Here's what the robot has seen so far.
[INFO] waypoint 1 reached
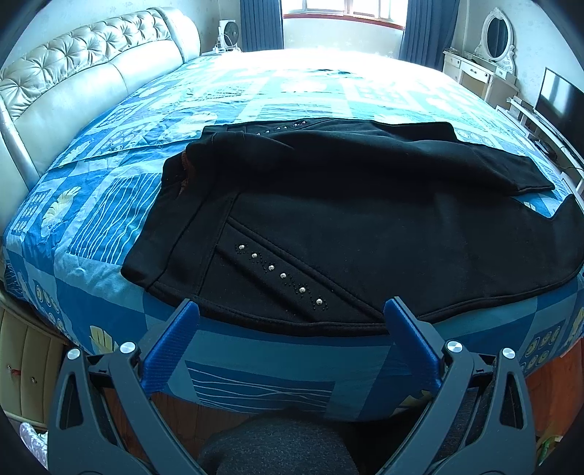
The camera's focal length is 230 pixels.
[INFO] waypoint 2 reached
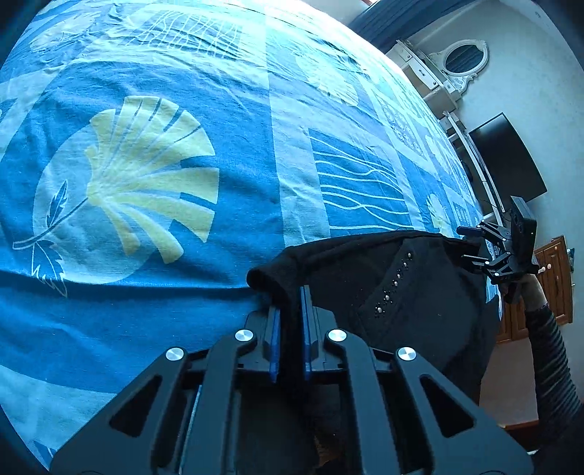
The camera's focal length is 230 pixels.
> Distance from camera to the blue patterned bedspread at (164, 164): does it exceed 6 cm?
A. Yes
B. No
A.
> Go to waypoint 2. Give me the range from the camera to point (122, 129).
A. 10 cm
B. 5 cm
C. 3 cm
A.
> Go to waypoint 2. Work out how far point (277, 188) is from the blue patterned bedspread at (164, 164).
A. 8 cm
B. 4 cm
A.
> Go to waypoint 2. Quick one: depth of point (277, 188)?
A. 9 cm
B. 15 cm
B.
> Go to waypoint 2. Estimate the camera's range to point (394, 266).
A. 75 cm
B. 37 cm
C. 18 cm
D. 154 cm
C.
